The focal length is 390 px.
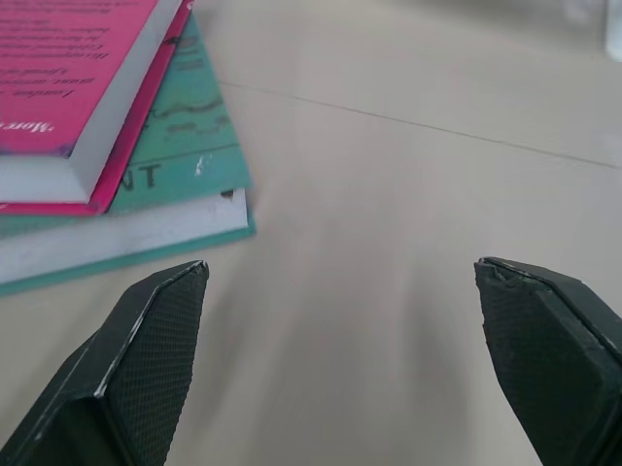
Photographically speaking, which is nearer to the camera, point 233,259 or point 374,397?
point 374,397

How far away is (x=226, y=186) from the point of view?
6.10 inches

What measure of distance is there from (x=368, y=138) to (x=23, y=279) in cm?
17.7

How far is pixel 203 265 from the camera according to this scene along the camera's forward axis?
0.102m

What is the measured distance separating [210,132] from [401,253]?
102mm

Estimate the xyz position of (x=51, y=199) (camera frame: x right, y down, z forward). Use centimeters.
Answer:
(-9.3, -1.2, 13.7)

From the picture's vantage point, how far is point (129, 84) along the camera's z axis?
0.173 m

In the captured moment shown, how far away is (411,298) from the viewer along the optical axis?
5.95 inches

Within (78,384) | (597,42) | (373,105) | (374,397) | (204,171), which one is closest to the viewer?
(78,384)

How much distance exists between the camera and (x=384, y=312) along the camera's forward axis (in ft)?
0.485

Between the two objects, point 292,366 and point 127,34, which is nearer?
point 292,366

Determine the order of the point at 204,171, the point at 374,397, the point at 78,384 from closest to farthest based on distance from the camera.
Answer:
the point at 78,384
the point at 374,397
the point at 204,171

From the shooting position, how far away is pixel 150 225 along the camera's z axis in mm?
165

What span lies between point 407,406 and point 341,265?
2.37 inches

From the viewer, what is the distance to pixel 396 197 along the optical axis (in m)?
0.188

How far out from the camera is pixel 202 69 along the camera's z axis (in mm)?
214

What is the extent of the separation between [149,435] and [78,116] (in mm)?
118

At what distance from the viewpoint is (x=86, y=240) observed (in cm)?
15.8

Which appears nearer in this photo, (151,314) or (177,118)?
(151,314)

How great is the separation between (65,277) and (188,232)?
0.051m

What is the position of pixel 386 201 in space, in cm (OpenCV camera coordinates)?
(3.8, -1.5, 18.6)

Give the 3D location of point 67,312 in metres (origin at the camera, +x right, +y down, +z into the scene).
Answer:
(-0.090, 0.030, 0.143)
